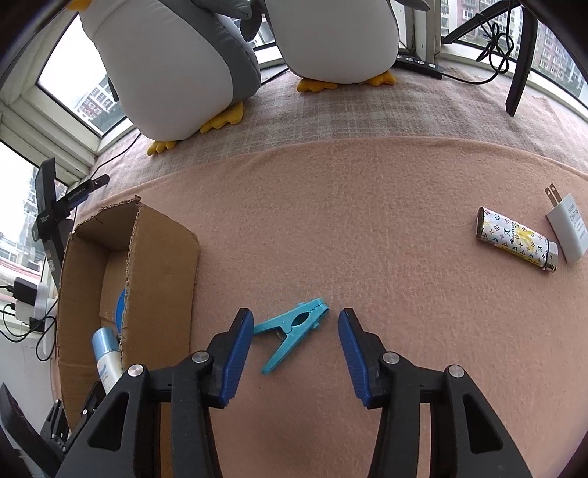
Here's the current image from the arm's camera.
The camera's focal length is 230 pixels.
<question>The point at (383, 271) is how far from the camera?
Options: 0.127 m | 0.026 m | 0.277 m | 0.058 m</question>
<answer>0.127 m</answer>
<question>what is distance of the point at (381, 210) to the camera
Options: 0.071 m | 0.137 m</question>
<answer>0.137 m</answer>
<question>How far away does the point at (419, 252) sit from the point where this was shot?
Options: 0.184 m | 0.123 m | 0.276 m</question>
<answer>0.123 m</answer>
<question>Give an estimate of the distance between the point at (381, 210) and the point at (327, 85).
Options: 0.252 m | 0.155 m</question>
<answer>0.155 m</answer>
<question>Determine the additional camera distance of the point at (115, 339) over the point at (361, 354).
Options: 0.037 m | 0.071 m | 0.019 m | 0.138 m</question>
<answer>0.071 m</answer>
